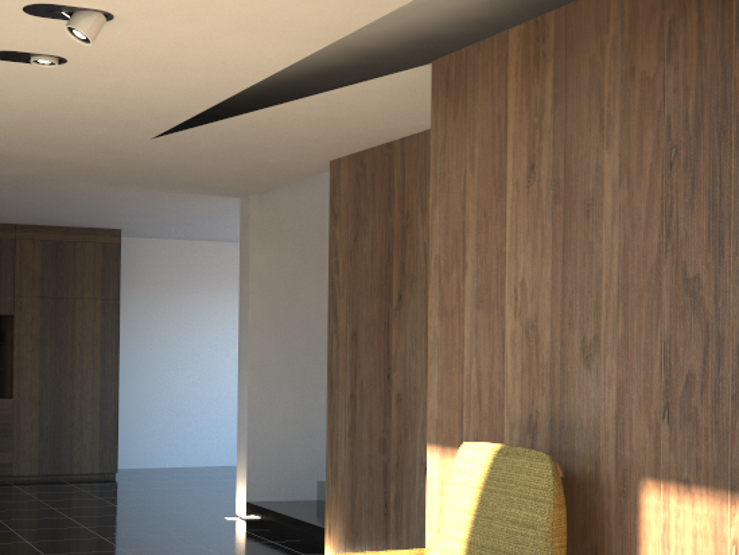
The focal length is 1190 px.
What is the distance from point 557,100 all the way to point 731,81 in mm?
864

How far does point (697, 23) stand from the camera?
3.85m

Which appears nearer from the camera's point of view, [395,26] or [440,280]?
[440,280]

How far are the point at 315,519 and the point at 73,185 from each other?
3222 millimetres

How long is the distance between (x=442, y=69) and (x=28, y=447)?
844 cm

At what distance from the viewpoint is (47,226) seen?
490 inches

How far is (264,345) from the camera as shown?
989 cm

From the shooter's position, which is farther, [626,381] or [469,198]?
[469,198]

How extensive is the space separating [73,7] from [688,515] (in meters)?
2.80

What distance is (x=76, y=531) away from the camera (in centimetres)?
894

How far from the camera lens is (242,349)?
995 centimetres

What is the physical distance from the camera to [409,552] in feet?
14.8

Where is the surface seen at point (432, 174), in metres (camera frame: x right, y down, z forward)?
(0.27, -0.45, 5.26)

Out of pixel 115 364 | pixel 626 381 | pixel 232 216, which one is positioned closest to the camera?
pixel 626 381

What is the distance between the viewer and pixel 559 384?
4395 millimetres

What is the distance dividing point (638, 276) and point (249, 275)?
6.13 m

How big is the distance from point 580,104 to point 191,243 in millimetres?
10166

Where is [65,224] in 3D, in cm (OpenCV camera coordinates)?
(-318, -56, 1232)

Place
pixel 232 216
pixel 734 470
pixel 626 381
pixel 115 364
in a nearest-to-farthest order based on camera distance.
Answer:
1. pixel 734 470
2. pixel 626 381
3. pixel 232 216
4. pixel 115 364

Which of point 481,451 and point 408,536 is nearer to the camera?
point 481,451

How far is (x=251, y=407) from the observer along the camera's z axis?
32.2 ft

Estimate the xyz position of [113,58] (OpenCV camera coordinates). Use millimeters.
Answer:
(-1123, -960, 5221)

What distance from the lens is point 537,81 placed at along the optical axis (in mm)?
4595
